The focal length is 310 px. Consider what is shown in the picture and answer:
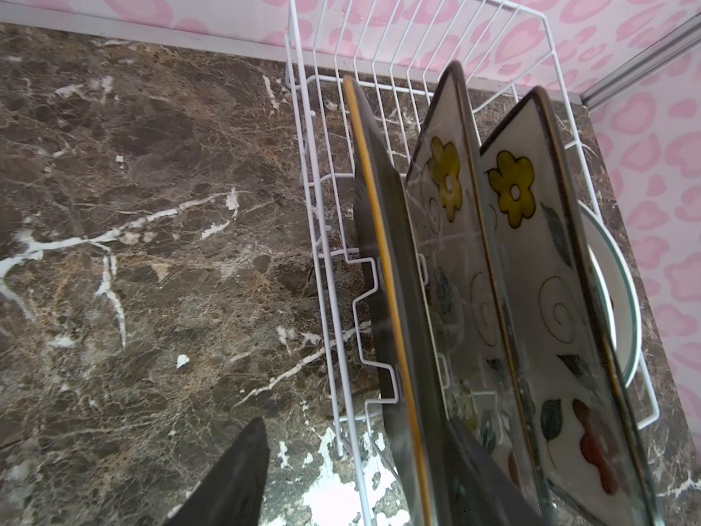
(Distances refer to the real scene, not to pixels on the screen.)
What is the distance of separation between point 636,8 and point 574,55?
8.5cm

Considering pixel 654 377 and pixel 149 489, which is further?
pixel 654 377

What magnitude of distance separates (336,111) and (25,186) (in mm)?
293

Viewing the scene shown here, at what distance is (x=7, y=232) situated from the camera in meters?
0.235

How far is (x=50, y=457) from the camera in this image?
220 mm

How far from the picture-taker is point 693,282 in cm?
55.5

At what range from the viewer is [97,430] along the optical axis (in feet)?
0.762

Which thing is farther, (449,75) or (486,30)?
(486,30)

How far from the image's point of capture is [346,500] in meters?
0.289

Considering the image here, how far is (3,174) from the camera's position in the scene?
0.241 metres

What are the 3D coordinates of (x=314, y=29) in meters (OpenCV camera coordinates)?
(-0.043, -0.263, 0.368)

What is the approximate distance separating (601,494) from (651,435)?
507mm

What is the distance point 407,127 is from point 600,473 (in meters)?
0.375

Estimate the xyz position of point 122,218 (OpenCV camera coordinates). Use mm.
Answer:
(-194, -36, 265)

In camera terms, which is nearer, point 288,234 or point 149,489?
point 149,489

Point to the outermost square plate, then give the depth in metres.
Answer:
[384, 277], 0.112 metres

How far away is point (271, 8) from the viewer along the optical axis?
1.100 feet

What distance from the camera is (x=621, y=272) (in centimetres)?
21.3
